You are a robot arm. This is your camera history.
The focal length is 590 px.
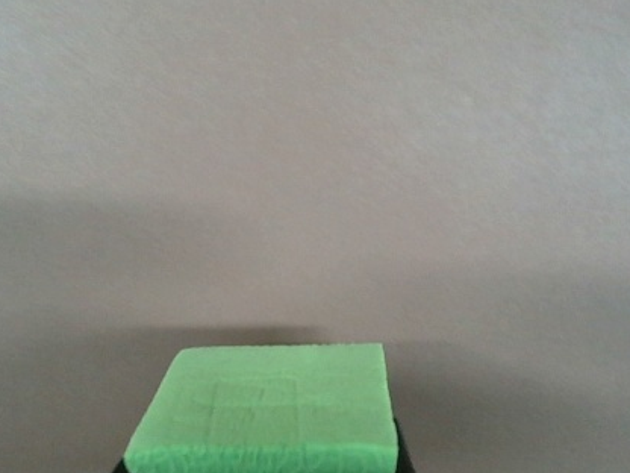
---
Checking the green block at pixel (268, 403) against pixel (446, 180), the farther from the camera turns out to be pixel (446, 180).
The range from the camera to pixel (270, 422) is 13.0 centimeters.
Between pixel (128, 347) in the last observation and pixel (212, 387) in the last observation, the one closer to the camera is pixel (212, 387) in the last observation.
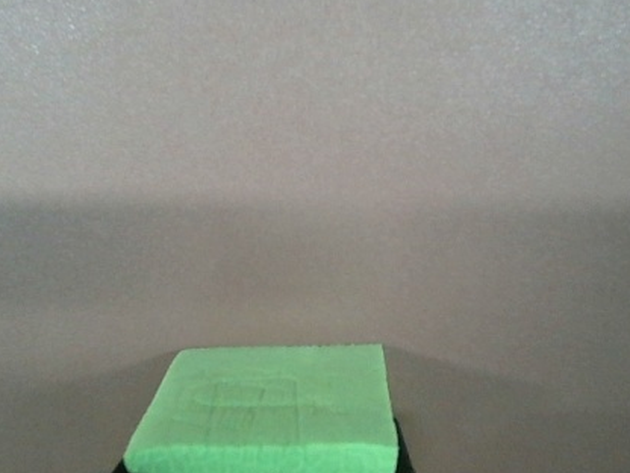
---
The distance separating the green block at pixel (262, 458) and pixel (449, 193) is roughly 8.7 centimeters.
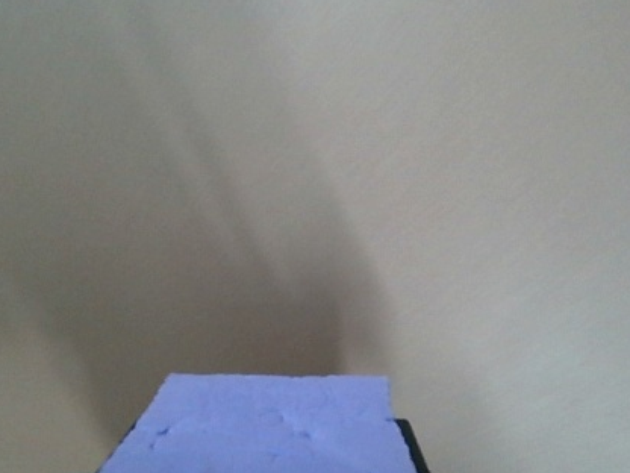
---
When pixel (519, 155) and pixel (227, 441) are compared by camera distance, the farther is pixel (519, 155).
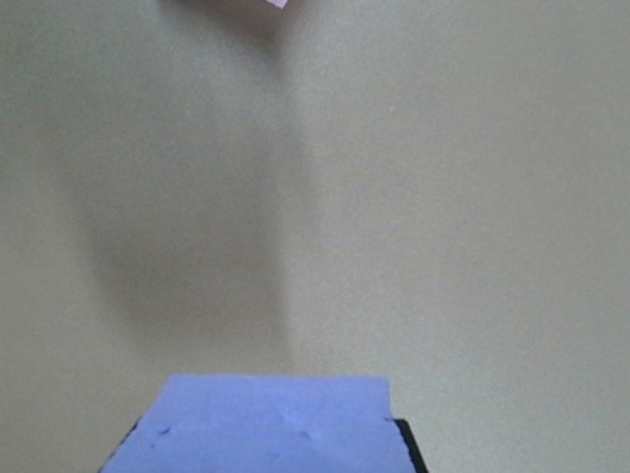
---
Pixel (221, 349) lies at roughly 25.6 centimeters from the camera.
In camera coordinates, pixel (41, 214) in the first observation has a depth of 20.9 centimeters.
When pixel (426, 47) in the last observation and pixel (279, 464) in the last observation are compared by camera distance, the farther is pixel (426, 47) in the last observation.
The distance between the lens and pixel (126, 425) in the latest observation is 25.5 centimeters.
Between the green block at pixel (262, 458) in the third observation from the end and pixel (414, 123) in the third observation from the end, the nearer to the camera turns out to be the green block at pixel (262, 458) in the third observation from the end.
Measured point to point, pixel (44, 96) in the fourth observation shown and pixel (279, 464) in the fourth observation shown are 19.4 centimeters apart.
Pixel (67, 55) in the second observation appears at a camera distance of 16.0 centimeters.
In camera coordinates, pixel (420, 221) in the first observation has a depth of 21.3 centimeters.
